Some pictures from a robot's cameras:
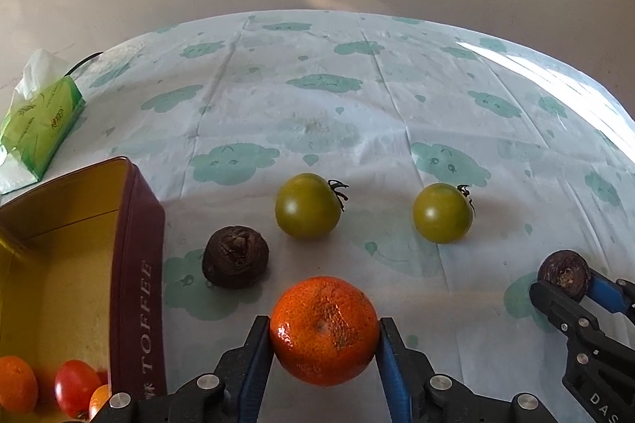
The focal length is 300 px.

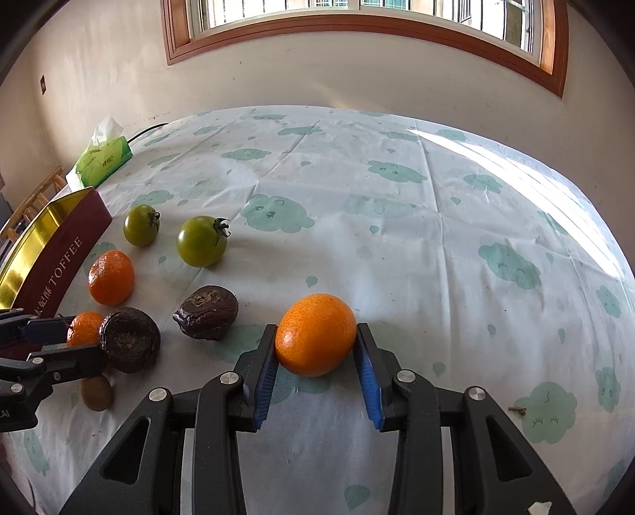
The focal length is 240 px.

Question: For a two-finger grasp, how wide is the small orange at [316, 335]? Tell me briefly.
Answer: 0.032 meters or so.

